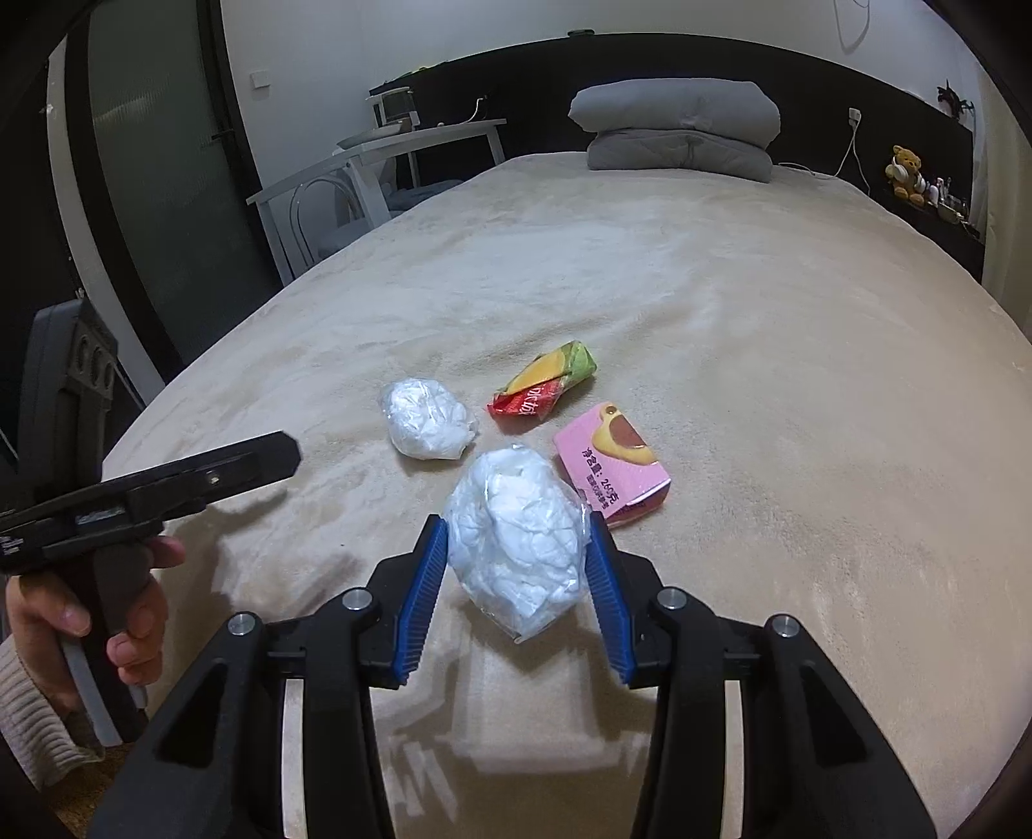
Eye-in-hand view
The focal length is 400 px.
* **the white plastic bag located at 517,525 real width:** 45 millimeters
* **the white plastic bag located at 517,525 ↔ the pink box located at 607,458 distance:** 98 millimeters
